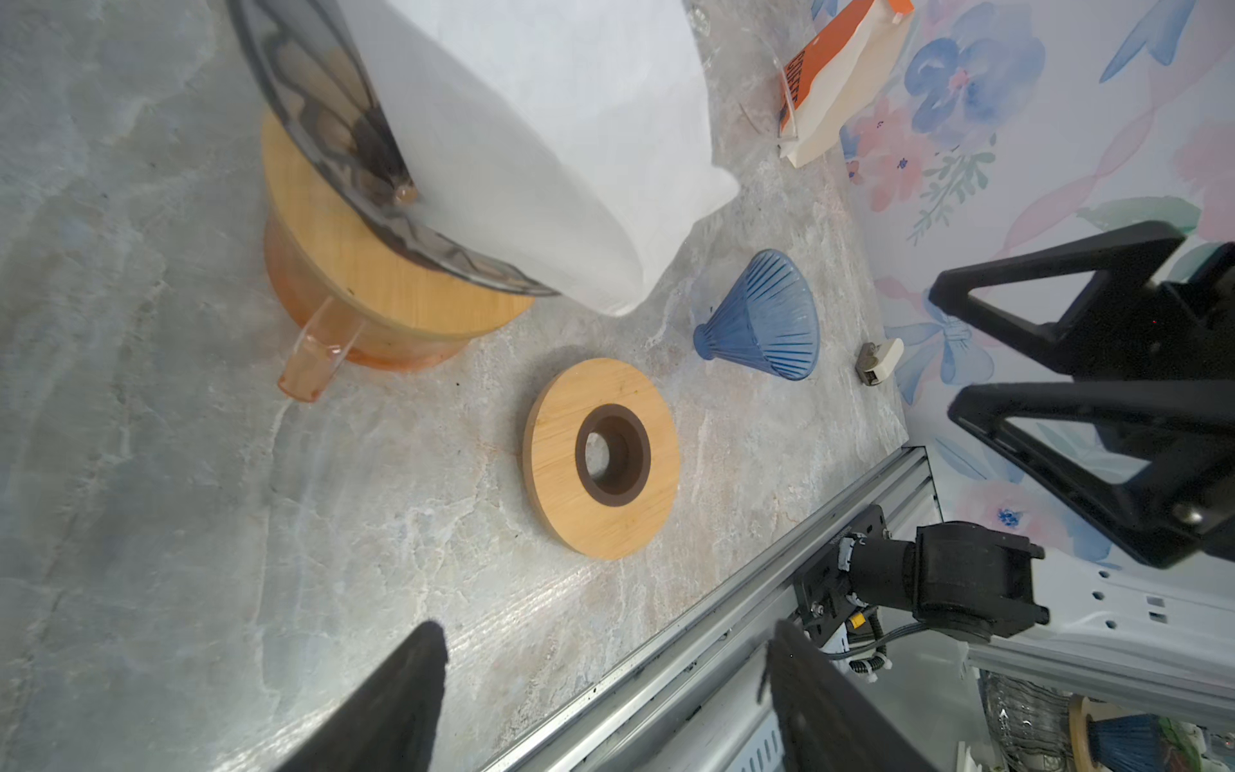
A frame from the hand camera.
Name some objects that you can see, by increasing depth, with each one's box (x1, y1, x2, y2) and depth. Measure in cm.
1. white paper coffee filter: [341, 0, 737, 315]; 8.1 cm
2. round wooden ring: [522, 359, 680, 560]; 27.1 cm
3. orange and white package: [781, 0, 914, 167]; 45.9 cm
4. round wooden ring: [1069, 695, 1096, 772]; 59.5 cm

